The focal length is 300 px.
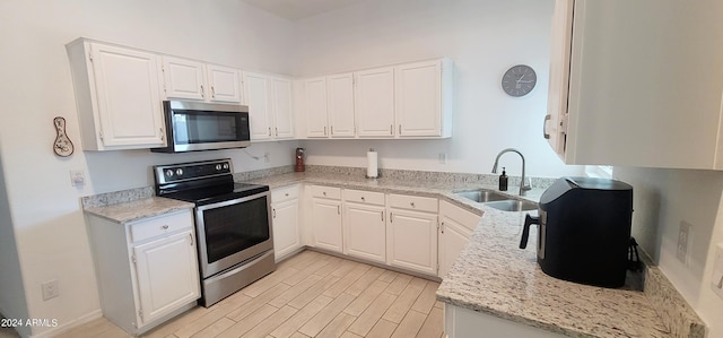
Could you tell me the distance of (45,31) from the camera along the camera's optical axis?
2150mm

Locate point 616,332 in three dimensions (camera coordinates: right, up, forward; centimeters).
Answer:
(72, -46, 84)

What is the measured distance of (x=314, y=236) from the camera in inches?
142

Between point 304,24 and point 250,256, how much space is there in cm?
302

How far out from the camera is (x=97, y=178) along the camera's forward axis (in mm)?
2410

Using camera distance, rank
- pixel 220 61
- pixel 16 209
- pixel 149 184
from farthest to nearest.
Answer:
pixel 220 61, pixel 149 184, pixel 16 209

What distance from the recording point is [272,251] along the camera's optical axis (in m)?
3.16

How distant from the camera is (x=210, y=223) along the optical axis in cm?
255

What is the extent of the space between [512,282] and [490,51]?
8.04 ft

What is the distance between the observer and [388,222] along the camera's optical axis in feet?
10.0

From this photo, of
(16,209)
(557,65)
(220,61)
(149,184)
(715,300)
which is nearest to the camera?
(715,300)

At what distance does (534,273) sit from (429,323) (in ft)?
4.41

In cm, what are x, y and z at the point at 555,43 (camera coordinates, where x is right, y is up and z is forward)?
(74, 48, 115)

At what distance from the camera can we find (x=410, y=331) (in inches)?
86.6

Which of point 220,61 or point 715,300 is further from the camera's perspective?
point 220,61

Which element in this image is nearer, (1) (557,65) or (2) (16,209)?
(1) (557,65)

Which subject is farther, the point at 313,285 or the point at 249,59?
the point at 249,59

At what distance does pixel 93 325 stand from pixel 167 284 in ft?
2.30

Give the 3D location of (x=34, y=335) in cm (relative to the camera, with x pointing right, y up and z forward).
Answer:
(-234, -119, 214)

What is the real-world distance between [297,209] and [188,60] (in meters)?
1.85

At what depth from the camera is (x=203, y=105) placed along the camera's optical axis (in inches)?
106

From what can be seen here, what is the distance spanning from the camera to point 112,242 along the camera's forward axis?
2207mm

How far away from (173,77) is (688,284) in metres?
3.24
